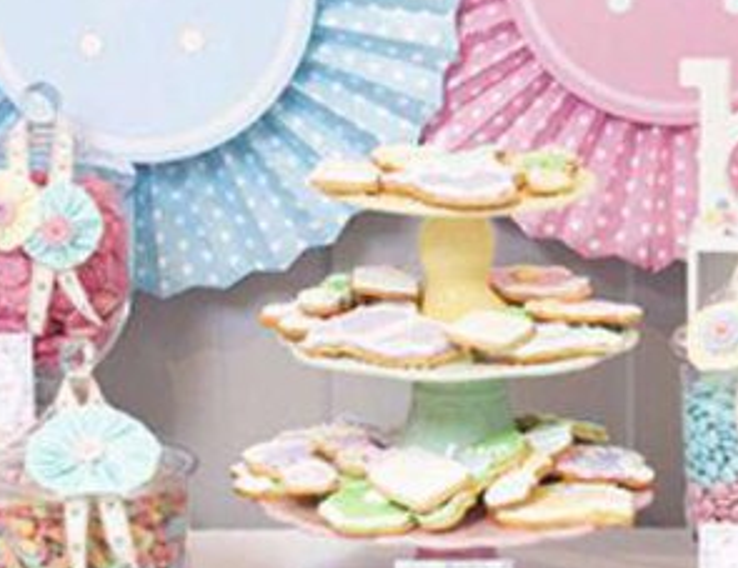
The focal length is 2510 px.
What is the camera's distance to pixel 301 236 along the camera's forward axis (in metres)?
2.04

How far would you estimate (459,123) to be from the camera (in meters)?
2.04

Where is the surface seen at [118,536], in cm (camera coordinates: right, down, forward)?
(-17, 17, 167)

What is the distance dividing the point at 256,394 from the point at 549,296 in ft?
1.49

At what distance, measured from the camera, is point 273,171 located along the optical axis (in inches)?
80.1

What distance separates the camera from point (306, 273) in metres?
2.09

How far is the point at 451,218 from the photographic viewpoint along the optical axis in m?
1.72

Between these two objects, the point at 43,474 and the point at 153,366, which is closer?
the point at 43,474

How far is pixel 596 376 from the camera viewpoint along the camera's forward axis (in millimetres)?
2108

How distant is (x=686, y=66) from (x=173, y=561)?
1.78ft

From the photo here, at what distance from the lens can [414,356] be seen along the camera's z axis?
1648mm

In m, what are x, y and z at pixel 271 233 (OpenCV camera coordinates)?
(-0.08, -0.04, 2.04)

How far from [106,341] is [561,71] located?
0.42 m

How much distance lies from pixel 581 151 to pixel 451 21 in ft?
0.49

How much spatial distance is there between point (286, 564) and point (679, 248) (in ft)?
1.33

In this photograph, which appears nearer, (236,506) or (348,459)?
(348,459)

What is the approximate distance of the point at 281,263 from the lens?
2.04 metres

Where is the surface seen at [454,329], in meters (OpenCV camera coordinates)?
(0.06, 0.03, 1.67)

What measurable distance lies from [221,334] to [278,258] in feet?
0.32

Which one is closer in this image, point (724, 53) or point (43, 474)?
point (43, 474)

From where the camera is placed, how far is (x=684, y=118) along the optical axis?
2.01 meters
